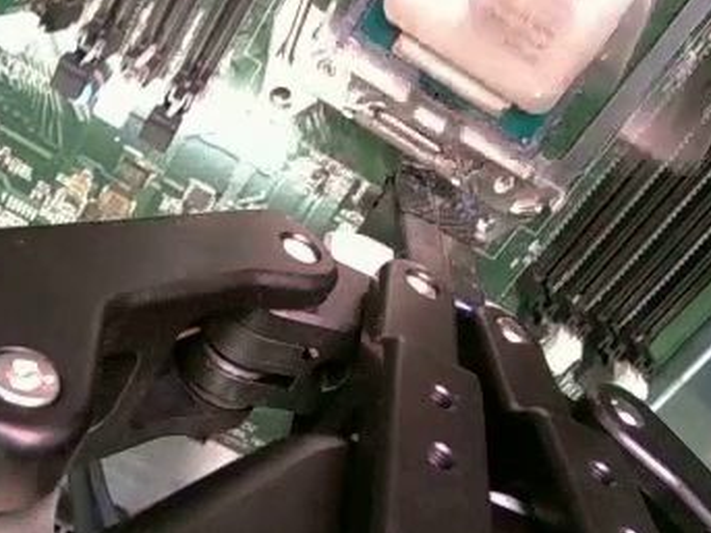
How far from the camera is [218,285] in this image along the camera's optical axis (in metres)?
0.099

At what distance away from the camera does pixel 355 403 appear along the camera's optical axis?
3.89 inches

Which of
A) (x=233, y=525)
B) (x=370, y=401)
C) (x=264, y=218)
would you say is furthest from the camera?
(x=264, y=218)

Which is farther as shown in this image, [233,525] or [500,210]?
[500,210]

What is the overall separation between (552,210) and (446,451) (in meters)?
0.120

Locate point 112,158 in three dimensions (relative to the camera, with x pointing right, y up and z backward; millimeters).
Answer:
(-57, 25, -194)

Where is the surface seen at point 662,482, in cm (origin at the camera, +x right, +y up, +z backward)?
(4.1, -2.9, -10.8)

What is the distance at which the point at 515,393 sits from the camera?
0.108 m

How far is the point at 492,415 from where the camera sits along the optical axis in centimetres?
10.8

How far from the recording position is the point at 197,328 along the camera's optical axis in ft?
0.358

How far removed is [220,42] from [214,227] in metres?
0.083

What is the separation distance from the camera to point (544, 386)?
0.115 meters

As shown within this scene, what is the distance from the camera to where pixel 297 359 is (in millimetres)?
112

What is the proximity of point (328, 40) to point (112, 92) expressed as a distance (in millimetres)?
46

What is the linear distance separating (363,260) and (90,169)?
0.288ft

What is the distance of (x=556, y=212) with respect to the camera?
0.195 m

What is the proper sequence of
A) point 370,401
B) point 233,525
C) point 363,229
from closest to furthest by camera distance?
point 233,525 → point 370,401 → point 363,229

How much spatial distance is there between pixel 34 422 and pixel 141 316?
2.5cm

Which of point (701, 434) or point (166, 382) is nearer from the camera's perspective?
point (166, 382)

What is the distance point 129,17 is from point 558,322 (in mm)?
118

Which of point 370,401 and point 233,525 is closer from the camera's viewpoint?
point 233,525

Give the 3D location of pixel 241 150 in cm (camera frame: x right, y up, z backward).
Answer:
(-2.6, 2.7, -19.2)

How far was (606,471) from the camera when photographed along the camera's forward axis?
9.5 centimetres
